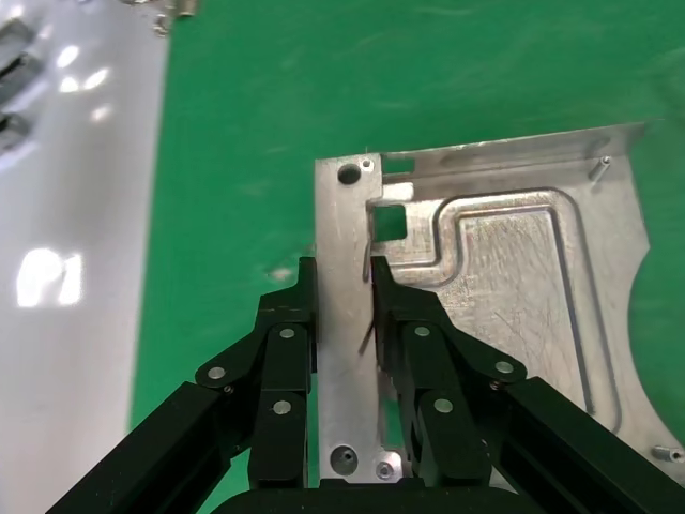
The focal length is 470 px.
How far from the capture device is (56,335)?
418 millimetres

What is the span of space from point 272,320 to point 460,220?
92mm

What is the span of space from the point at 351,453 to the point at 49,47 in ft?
2.062

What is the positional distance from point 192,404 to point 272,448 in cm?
2.2

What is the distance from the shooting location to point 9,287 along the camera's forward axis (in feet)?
1.511

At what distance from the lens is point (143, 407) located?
0.693 ft

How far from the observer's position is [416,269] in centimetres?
18.1

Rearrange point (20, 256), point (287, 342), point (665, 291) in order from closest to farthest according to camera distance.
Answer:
point (287, 342), point (665, 291), point (20, 256)

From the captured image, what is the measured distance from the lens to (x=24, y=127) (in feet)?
1.660

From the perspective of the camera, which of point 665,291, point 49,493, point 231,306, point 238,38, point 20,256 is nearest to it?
point 665,291

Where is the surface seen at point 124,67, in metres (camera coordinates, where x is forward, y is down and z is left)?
(0.480, -0.201, 0.232)

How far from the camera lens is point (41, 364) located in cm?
41.7

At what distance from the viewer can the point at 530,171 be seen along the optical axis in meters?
0.181

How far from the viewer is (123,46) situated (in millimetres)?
493

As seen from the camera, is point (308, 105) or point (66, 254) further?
point (66, 254)

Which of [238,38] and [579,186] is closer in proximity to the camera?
[579,186]

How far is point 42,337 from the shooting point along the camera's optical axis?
1.391 ft

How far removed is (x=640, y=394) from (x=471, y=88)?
5.31 inches

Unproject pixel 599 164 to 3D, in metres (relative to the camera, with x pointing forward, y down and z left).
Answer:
(0.179, -0.034, -0.095)

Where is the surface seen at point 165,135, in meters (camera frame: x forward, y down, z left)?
(0.263, -0.070, 0.102)

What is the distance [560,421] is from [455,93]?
15.6cm

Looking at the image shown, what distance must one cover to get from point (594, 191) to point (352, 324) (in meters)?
0.103

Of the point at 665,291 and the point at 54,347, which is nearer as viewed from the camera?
the point at 665,291
